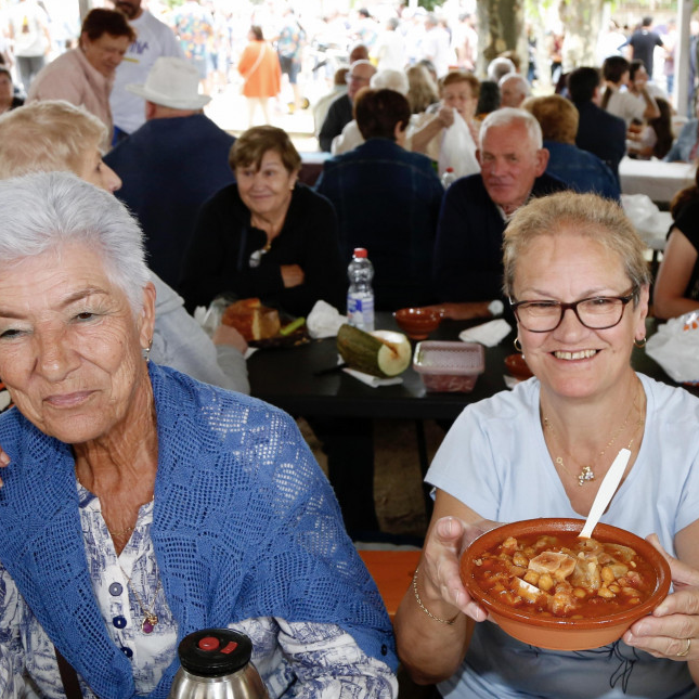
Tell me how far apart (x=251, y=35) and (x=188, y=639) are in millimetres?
17232

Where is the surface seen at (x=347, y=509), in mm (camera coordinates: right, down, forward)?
(-9, 678, 4096)

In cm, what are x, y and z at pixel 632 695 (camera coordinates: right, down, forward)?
(56, 68, 190)

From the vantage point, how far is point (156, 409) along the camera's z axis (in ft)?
5.73

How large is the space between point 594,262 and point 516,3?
41.3ft

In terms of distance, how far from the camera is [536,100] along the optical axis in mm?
6078

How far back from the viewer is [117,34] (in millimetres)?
6426

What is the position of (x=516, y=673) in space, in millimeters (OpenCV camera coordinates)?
(338, 656, 1951)

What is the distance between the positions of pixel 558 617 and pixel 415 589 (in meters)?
0.54

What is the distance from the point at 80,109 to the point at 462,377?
146 cm

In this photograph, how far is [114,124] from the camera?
24.7 feet

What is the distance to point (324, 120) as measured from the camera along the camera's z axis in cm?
932

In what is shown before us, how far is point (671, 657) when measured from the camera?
4.57 ft

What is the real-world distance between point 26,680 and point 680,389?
55.4 inches

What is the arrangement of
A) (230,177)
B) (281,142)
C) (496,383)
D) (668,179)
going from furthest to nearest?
1. (668,179)
2. (230,177)
3. (281,142)
4. (496,383)

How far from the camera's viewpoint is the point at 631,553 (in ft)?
4.66

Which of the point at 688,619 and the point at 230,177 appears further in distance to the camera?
the point at 230,177

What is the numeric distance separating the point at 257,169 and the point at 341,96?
16.4ft

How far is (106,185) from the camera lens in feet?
10.2

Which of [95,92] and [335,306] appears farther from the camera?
[95,92]

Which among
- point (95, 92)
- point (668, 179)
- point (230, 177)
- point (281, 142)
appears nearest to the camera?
point (281, 142)

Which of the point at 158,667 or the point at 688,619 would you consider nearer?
the point at 688,619

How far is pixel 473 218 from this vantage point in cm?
449
